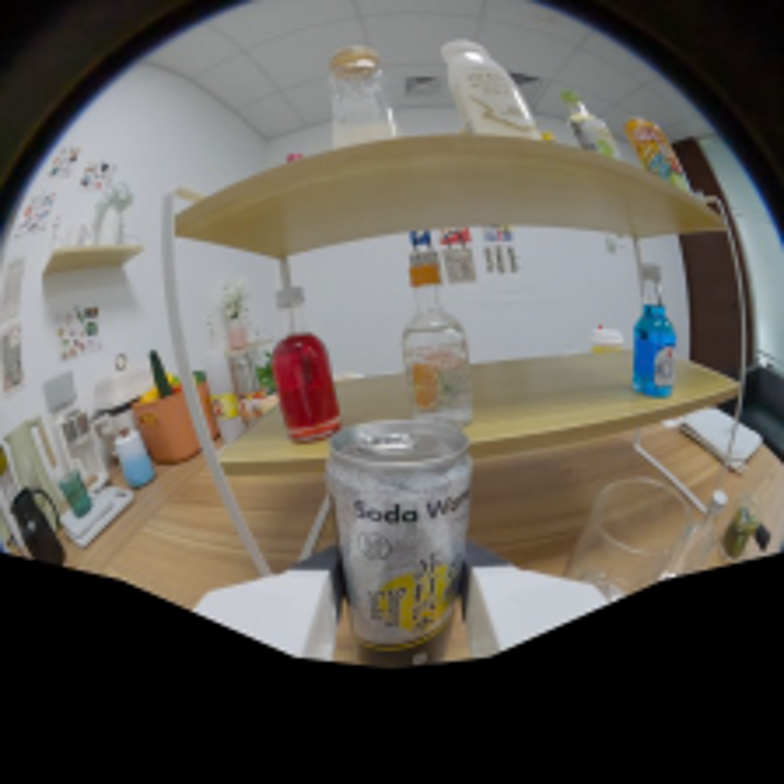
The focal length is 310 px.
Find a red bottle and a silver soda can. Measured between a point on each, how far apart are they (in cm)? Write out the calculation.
Red bottle: pixel (299, 362), depth ≈ 17.8 cm
Silver soda can: pixel (400, 491), depth ≈ 8.2 cm
Gap in the image plane ≈ 7.4 cm
Depth gap = 17.8 - 8.2 = 9.6 cm
Total distance = sqrt(gap in the image plane^2 + depth gap^2) = sqrt(7.4^2 + 9.6^2) = 12.1 cm
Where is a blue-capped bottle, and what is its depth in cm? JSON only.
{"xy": [645, 383], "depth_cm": 16.7}
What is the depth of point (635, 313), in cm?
174.7
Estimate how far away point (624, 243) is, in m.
1.61
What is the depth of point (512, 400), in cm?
21.1
